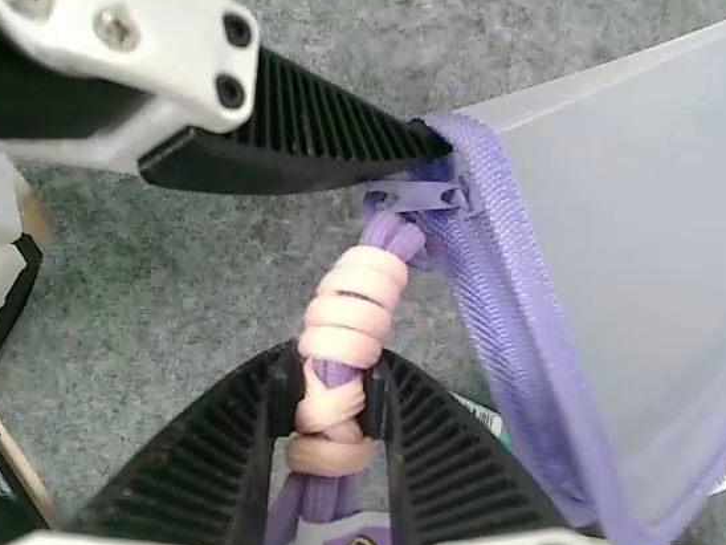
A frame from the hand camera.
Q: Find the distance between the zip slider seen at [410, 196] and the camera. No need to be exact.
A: 5 inches
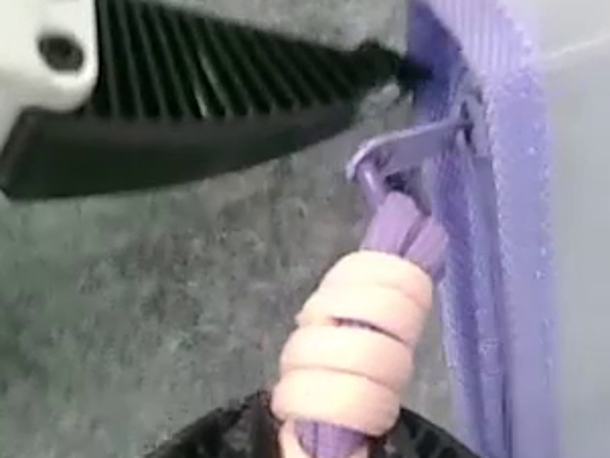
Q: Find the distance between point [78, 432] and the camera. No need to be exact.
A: 10 inches
